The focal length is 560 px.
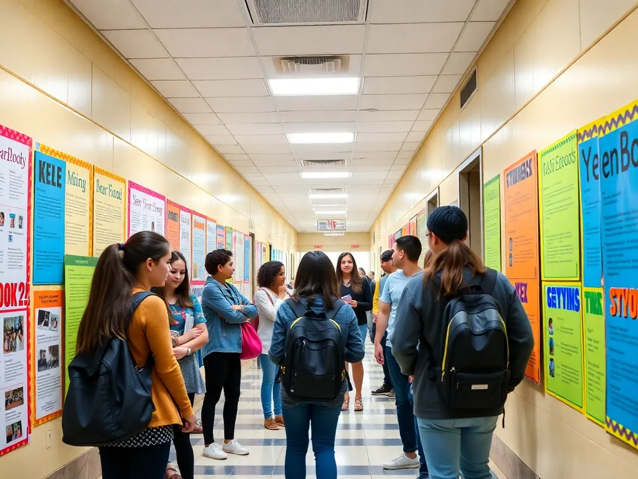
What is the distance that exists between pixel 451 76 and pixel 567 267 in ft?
9.43

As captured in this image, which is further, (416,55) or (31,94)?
(416,55)

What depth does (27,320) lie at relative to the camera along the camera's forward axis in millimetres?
3136

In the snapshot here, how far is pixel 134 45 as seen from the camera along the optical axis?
4415 mm

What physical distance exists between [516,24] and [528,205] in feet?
4.17

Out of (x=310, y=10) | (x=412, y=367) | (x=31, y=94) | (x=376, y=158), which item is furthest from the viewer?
(x=376, y=158)

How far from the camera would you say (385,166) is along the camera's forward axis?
9.50m

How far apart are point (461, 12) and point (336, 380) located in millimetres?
2772

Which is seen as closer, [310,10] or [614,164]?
[614,164]

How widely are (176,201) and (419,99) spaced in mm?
2823

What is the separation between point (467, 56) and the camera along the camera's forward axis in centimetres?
472

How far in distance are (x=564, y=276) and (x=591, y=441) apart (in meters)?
0.80

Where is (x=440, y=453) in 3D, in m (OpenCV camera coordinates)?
(0.48, 0.84, 2.20)

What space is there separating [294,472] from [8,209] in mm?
2004

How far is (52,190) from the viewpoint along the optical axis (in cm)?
342

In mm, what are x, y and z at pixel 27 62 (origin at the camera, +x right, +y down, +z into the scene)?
(-1679, -1019, 3200)

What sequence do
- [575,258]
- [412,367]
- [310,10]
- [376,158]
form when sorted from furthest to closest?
[376,158] → [310,10] → [575,258] → [412,367]

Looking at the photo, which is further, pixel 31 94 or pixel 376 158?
pixel 376 158

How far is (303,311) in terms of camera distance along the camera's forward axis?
105 inches

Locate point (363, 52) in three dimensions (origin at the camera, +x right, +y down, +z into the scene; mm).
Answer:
(365, -1545, 4608)

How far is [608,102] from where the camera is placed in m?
2.42

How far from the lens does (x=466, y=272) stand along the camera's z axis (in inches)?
88.6

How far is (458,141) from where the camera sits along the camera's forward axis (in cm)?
550
